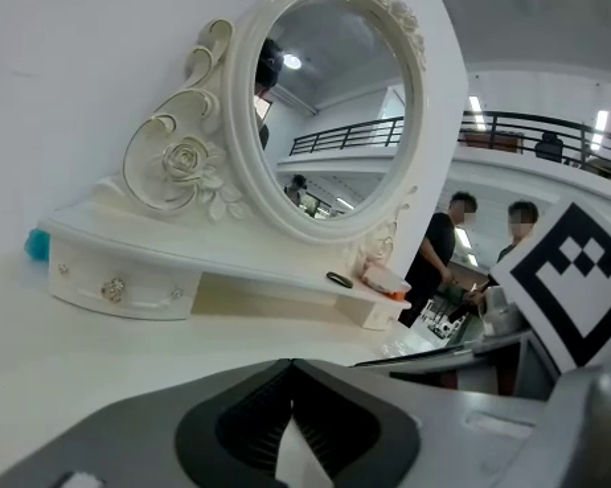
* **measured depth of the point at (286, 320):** 33 cm.
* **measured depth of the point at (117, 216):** 21 cm.
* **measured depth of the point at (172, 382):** 12 cm.
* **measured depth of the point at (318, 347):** 29 cm.
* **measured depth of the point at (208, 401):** 5 cm.
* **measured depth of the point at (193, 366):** 15 cm.
